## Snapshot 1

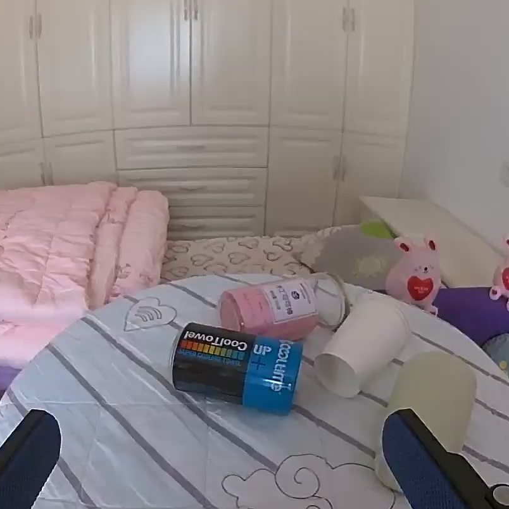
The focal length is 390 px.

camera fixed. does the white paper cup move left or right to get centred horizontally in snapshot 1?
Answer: left
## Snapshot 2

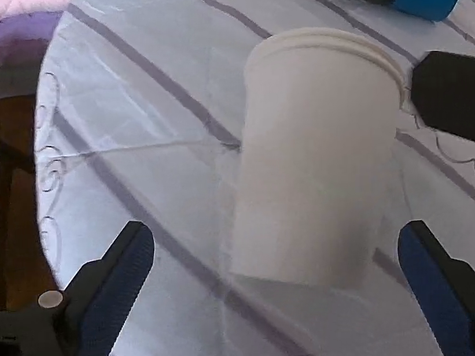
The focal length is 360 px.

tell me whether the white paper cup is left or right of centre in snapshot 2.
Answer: right
